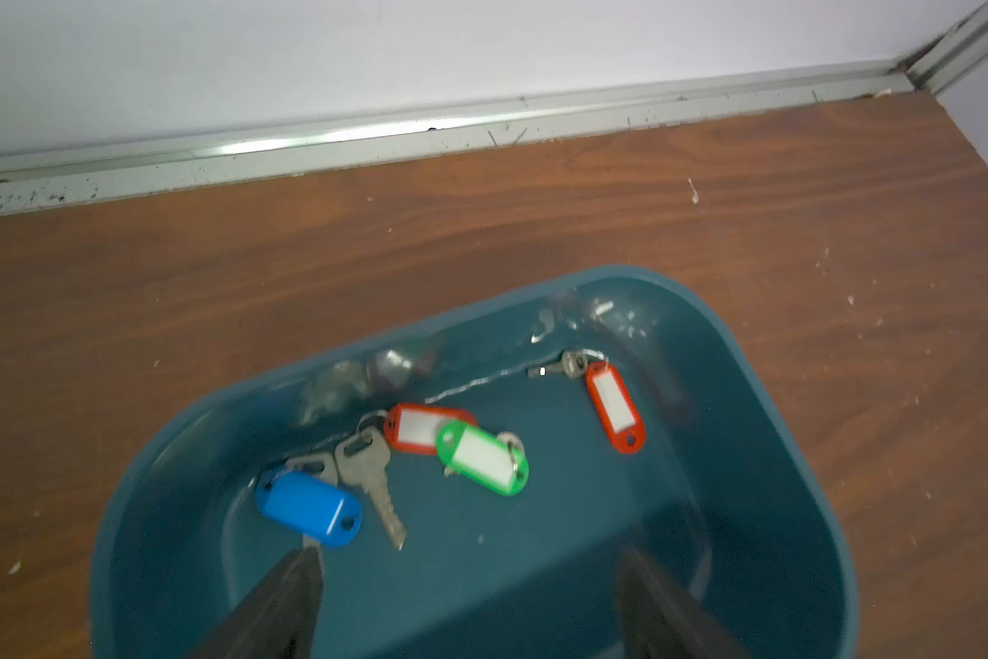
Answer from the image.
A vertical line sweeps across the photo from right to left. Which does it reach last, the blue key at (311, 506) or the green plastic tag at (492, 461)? the blue key
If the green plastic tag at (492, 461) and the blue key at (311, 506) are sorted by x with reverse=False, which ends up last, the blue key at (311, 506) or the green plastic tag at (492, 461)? the green plastic tag
